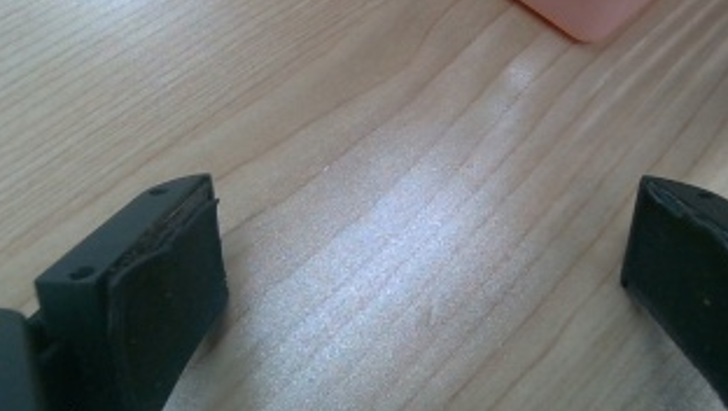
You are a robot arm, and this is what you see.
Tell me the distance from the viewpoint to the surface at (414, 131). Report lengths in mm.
The surface at (414, 131) sits about 121 mm away.
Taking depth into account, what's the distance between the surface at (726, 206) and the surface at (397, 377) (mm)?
My estimate is 65 mm.
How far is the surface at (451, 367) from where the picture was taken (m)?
Approximately 0.098 m.
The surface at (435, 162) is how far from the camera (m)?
0.117 m.
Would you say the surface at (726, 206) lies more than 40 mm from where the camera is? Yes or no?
yes
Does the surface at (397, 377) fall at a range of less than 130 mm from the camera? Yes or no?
yes
